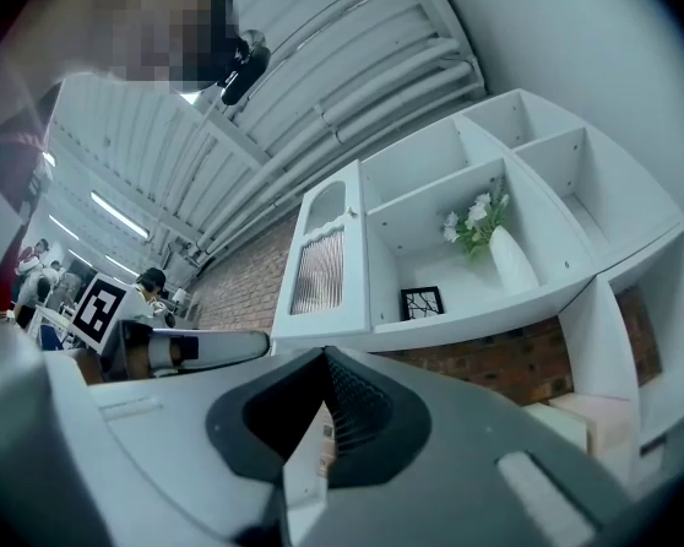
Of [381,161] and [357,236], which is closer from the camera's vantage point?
[357,236]

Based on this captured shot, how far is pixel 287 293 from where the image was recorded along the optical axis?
52.8 cm

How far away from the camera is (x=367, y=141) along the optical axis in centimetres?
109.5

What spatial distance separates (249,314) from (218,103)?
1.815m

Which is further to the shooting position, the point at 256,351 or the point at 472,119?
the point at 472,119

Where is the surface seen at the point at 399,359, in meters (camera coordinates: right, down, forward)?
(0.185, 0.280, 0.567)

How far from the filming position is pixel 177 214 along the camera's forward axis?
2118 millimetres

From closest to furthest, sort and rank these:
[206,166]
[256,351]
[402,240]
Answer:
[256,351] < [402,240] < [206,166]

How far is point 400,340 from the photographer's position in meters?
0.399

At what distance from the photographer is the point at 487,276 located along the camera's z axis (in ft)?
1.495

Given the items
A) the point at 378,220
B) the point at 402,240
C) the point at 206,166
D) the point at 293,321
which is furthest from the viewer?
the point at 206,166

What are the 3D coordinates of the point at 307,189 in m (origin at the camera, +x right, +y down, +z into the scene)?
(-0.294, -0.718, 1.468)

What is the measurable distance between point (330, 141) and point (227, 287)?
67.40 inches

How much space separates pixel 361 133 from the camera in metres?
1.057

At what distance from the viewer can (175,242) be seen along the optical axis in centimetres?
261.5

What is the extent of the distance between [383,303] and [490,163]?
0.430 metres

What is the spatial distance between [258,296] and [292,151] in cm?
109.8

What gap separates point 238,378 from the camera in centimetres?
6.8

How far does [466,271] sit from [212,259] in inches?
133.44

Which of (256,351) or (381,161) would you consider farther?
(381,161)

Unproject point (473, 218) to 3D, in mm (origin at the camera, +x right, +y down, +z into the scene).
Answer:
(318, -125, 385)

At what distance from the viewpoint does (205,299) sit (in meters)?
2.122

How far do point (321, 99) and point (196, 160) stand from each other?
1.476m
